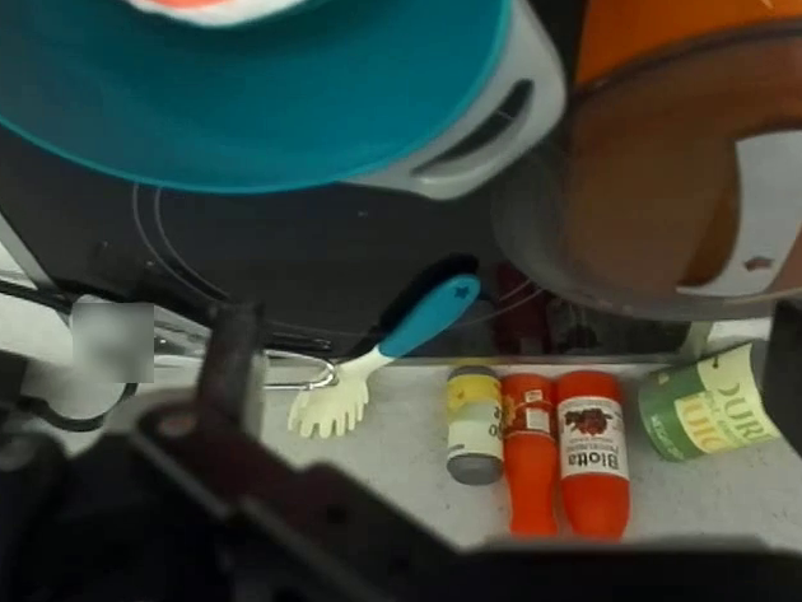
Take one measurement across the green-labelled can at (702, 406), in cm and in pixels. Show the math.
True size ≈ 4.2 cm
Endpoints: (690, 362), (716, 454)
Size in the image = √((716 − 690)² + (454 − 362)²) = 96 px
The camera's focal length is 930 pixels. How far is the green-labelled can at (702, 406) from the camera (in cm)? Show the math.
Distance from the camera = focal length × true size ÷ size in the image = 930 × 4.2 ÷ 96 = 40.7 cm
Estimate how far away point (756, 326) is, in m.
0.42
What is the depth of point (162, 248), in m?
0.39
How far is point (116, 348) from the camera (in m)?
0.42
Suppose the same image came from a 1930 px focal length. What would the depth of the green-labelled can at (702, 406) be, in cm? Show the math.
Distance from the camera = focal length × true size ÷ size in the image = 1930 × 4.2 ÷ 96 = 84.4 cm
